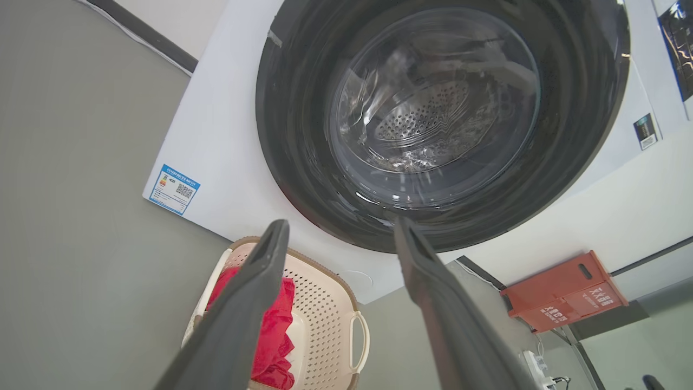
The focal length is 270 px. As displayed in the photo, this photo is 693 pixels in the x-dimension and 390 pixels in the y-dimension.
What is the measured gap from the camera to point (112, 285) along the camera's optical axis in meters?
0.43

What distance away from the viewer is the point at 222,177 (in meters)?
0.51

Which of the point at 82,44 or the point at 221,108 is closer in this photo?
the point at 221,108

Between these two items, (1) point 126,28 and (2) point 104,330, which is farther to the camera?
(1) point 126,28

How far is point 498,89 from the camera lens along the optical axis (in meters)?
0.39

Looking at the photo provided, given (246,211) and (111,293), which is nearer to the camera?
(111,293)

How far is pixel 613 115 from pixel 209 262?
0.74 metres

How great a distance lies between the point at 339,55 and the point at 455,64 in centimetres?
17.2

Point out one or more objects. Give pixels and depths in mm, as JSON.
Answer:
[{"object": "orange-red box", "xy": [566, 289], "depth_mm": 1805}, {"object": "basket", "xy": [325, 319], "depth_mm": 598}]

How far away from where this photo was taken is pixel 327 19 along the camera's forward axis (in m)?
0.32

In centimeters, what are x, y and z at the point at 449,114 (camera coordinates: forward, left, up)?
(44.1, -17.8, 15.4)

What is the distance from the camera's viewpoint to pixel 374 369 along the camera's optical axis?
0.72 meters

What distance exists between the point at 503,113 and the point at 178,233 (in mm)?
656

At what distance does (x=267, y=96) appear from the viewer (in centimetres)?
39.1

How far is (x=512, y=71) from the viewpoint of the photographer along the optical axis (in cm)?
35.8

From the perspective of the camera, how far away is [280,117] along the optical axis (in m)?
0.41

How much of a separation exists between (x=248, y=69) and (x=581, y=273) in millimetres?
2392

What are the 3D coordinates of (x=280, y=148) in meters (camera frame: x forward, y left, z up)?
(0.439, 0.106, 0.095)
